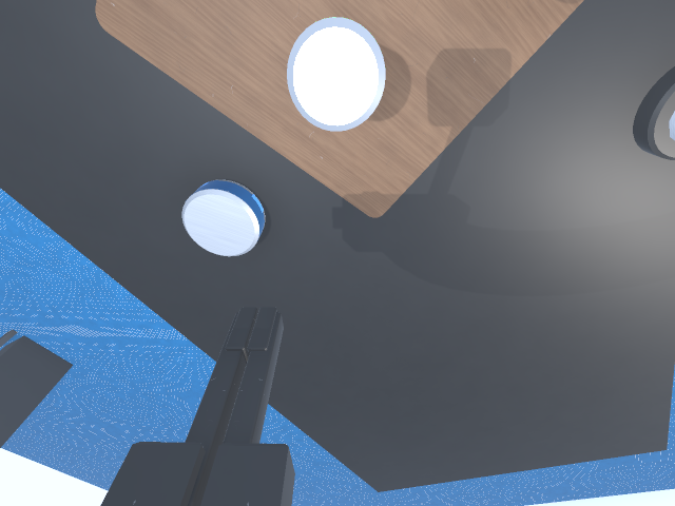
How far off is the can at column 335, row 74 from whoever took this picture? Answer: Roughly 15.6 cm.
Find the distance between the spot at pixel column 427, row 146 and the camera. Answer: Roughly 30.4 cm.
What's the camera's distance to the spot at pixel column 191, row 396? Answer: Roughly 223.5 cm.
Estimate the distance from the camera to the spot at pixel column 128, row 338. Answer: Roughly 187.3 cm.
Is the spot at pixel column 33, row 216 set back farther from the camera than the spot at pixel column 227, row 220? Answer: Yes.
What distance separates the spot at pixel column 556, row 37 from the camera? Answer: Roughly 25.0 cm.
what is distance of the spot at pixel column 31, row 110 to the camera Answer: Roughly 30.0 cm.
